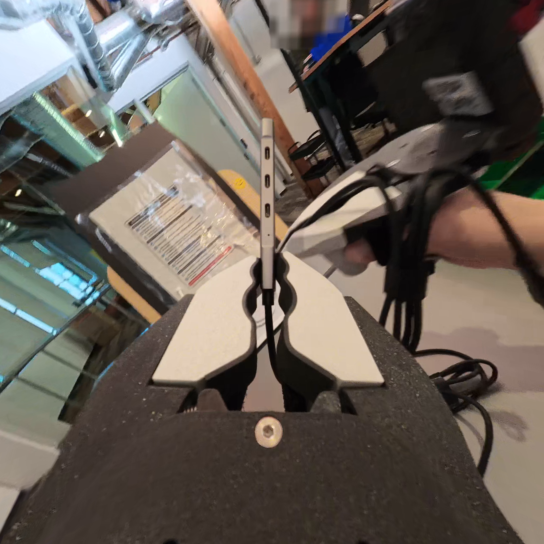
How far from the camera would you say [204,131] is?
3.936m

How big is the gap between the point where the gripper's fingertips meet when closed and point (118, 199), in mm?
438

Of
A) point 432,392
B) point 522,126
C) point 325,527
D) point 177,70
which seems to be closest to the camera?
point 325,527

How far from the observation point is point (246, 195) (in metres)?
0.502

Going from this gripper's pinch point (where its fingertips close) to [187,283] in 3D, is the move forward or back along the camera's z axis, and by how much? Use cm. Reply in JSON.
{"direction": "forward", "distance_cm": 32.2}

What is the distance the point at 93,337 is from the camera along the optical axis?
443.5cm

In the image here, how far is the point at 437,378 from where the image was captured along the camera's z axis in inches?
10.56

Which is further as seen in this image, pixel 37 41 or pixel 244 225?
pixel 37 41

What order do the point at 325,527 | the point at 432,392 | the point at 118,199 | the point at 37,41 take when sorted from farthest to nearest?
1. the point at 37,41
2. the point at 118,199
3. the point at 432,392
4. the point at 325,527

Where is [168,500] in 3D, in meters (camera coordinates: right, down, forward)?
(-0.018, 0.040, 0.040)

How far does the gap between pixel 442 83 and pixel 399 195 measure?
0.231 ft

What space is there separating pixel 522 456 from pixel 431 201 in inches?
10.37

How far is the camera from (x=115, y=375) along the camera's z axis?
0.209 ft

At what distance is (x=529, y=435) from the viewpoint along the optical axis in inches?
8.45

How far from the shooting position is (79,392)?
10.923 feet

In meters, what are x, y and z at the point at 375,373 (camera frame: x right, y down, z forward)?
(0.030, 0.029, 0.066)

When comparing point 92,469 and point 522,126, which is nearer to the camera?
point 92,469

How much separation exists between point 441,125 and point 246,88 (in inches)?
124.44

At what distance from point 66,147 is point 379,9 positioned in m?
4.751

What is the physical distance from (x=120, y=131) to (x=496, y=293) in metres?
4.693

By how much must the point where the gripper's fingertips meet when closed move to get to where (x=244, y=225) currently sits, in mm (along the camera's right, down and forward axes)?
(-59, -93, 351)

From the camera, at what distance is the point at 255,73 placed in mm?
2556

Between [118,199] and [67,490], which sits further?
[118,199]

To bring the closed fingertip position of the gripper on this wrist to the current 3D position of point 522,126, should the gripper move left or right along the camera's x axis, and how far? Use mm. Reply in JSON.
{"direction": "right", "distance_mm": 150}

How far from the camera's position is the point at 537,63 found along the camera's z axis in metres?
0.116

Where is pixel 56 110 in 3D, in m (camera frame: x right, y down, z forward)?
(-2.867, -2.144, 3.033)

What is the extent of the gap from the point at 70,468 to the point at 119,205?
19.58 inches
